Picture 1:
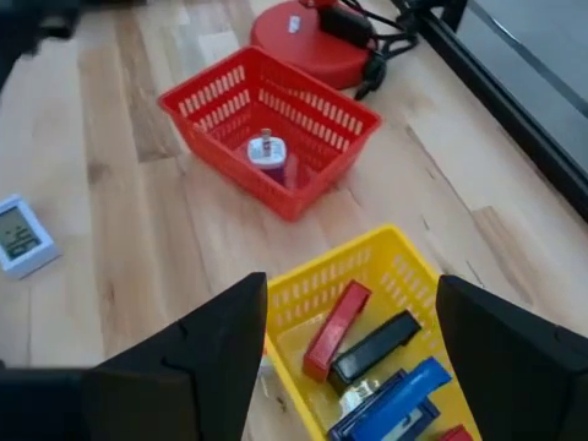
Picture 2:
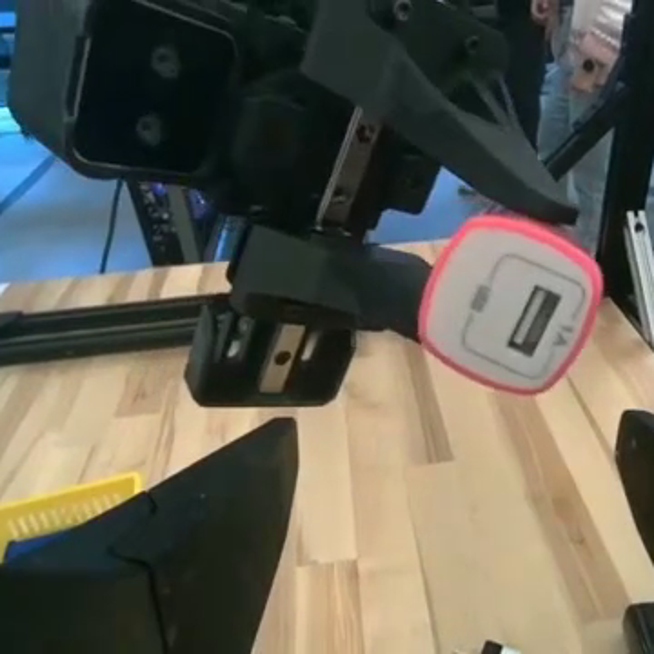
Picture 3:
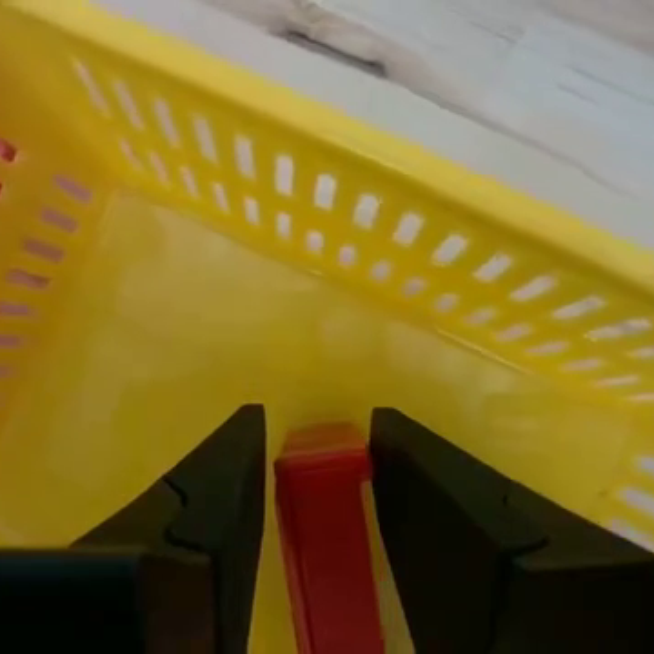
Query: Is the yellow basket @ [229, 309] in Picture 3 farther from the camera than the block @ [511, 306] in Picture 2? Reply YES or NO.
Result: YES
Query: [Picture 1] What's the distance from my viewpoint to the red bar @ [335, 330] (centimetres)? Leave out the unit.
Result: 24.8
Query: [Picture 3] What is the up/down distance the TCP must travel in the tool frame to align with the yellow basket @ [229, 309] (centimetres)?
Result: up 1.3
